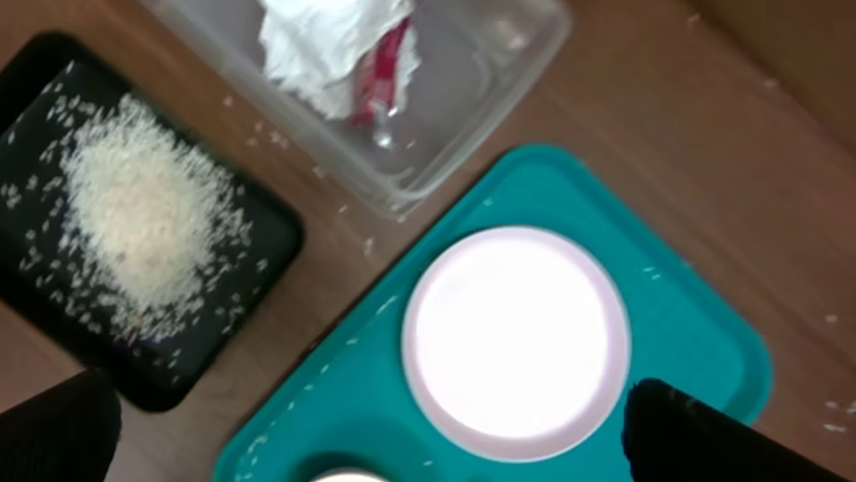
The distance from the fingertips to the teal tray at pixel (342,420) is 14.3 inches.
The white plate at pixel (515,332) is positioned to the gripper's right.
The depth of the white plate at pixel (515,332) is 17.6 inches.
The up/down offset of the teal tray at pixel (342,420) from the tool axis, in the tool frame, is 10.6 inches down.
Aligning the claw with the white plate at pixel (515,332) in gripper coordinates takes 4.7 inches to the right and 8.5 inches down.
